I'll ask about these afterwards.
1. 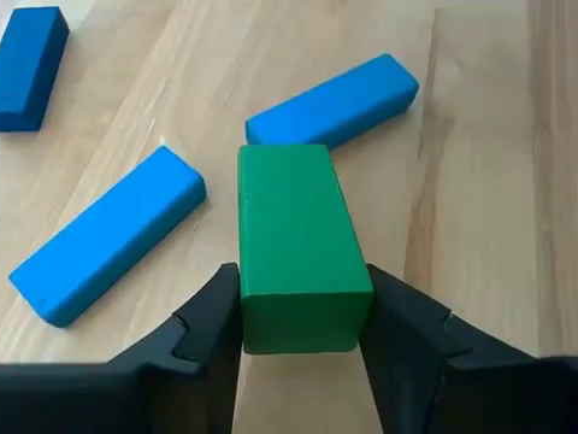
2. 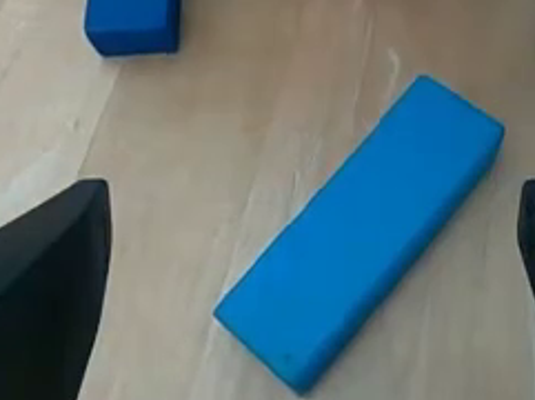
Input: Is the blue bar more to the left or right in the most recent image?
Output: right
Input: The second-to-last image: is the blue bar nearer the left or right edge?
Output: left
